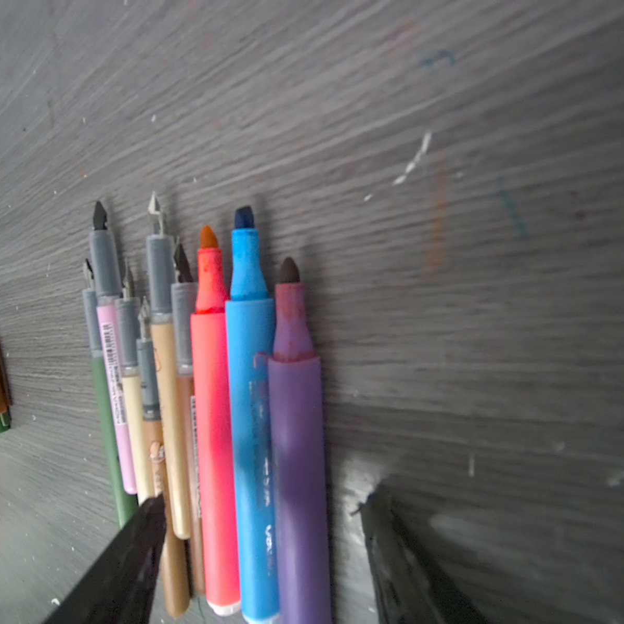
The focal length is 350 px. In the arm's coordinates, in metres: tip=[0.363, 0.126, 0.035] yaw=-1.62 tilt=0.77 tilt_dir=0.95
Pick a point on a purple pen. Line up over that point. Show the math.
Purple pen: pixel (293, 369)
Spot straight below the gripper: (280, 502)
Offset right in the image ≈ 0.005 m
Offset up in the image ≈ 0.037 m
Image right, in the arm's axes = (cos(yaw), sin(yaw)) = (cos(-1.62), sin(-1.62)) = (-0.049, -0.999)
Image up, in the arm's axes = (-sin(yaw), cos(yaw)) = (0.999, -0.049)
Move = offset right * image right + offset up * image up = 0.005 * (-0.049, -0.999) + 0.037 * (0.999, -0.049) = (0.037, -0.007) m
Target = tip + move = (0.363, 0.126) + (0.037, -0.007) = (0.400, 0.119) m
Distance to move = sqrt(0.037^2 + (-0.007)^2) = 0.038 m
Already lined up (within 0.02 m)? 0.038 >= 0.02, so no
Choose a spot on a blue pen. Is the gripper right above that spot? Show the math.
Blue pen: pixel (248, 306)
Spot straight below the gripper: (280, 502)
Offset right in the image ≈ -0.010 m
Offset up in the image ≈ 0.053 m
Image right, in the arm's axes = (cos(yaw), sin(yaw)) = (cos(-1.62), sin(-1.62)) = (-0.049, -0.999)
Image up, in the arm's axes = (-sin(yaw), cos(yaw)) = (0.999, -0.049)
Move = offset right * image right + offset up * image up = -0.010 * (-0.049, -0.999) + 0.053 * (0.999, -0.049) = (0.053, 0.007) m
Target = tip + move = (0.363, 0.126) + (0.053, 0.007) = (0.416, 0.133) m
Distance to move = sqrt(0.053^2 + 0.007^2) = 0.053 m
Lined up (within 0.02 m)? 0.053 >= 0.02, so no
